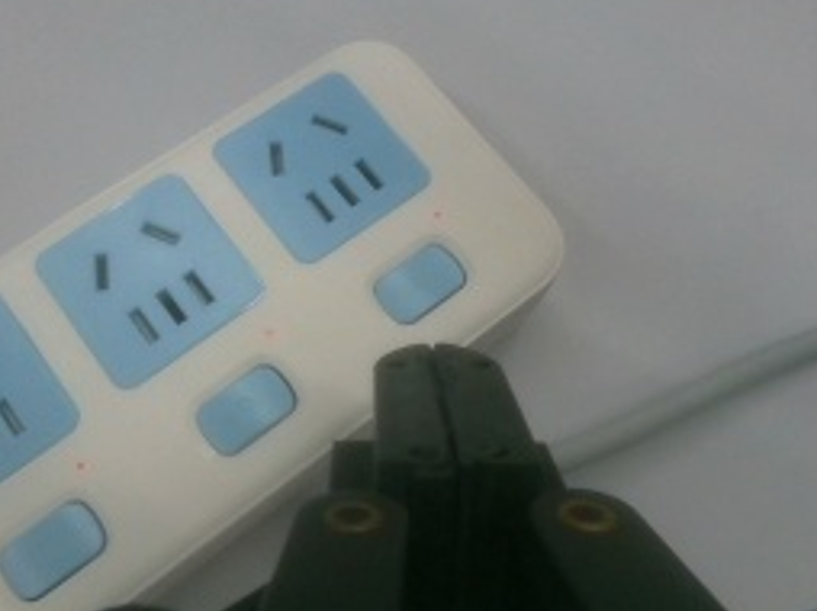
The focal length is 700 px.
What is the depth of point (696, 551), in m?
0.16
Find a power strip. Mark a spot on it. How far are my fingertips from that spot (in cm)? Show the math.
Where the fingertips would meet: at (424, 397), depth ≈ 11.2 cm
Power strip: at (1, 471), depth ≈ 12.6 cm
Forward = object depth − fingertip depth = 12.6 − 11.2 = 1.4 cm
Right of the fingertips ≈ -7.5 cm
Down from the fingertips ≈ 1.4 cm
Total distance = √(forward² + right² + down²) = √(1.4² + (-7.5)² + 1.4²) = 7.8 cm
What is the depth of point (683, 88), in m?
0.19
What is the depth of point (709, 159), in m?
0.19
